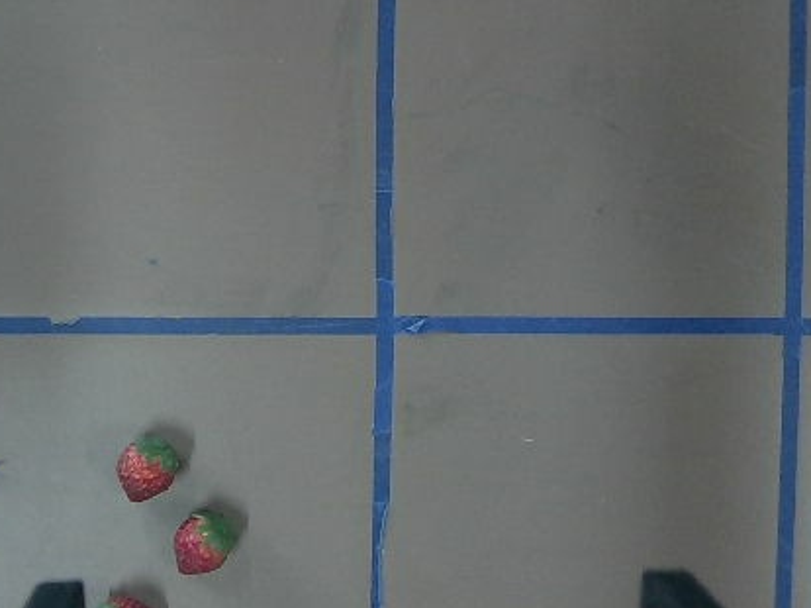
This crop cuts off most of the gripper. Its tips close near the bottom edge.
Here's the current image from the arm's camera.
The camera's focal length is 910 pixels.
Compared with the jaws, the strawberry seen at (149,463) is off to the left.
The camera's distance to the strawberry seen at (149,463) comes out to 48.8 cm.
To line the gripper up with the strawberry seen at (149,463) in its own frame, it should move 9.0 cm left and 8.0 cm down.
